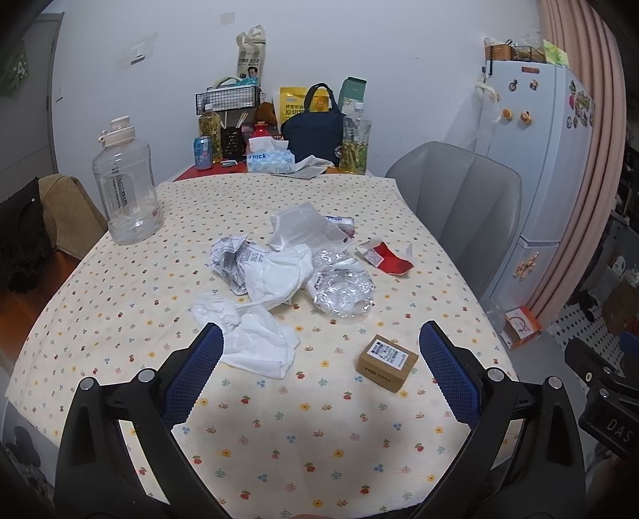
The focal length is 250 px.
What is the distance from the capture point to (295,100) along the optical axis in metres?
0.80

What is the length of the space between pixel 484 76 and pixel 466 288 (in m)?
1.29

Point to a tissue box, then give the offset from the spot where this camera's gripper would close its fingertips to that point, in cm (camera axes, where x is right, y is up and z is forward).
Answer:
[270, 161], offset (-13.5, 30.0, 51.7)

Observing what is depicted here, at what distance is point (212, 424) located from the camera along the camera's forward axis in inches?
5.98

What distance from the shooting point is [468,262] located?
611 millimetres

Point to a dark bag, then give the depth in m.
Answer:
(315,132), 0.722 m

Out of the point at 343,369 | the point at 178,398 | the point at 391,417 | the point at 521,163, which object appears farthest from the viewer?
the point at 521,163

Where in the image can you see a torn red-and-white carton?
(385, 257)

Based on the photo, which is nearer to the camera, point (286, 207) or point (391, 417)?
point (391, 417)

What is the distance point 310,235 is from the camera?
305mm

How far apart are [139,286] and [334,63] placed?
43.56 inches

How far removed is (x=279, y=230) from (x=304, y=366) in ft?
0.54

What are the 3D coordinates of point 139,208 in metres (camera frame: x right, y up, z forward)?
(-0.323, 0.085, 0.350)

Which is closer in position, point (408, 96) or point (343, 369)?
point (343, 369)

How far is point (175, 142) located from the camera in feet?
3.08

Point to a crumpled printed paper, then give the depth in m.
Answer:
(236, 263), 0.279 m

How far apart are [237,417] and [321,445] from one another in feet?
0.23

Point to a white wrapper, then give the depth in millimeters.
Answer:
(300, 227), 297 millimeters

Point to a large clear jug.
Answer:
[126,187]

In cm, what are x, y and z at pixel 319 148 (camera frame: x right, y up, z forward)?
(0.0, 35.0, 74.9)

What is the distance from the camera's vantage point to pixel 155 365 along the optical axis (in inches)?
7.30

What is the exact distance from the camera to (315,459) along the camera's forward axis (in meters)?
0.14

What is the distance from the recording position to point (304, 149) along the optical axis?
2.451 feet
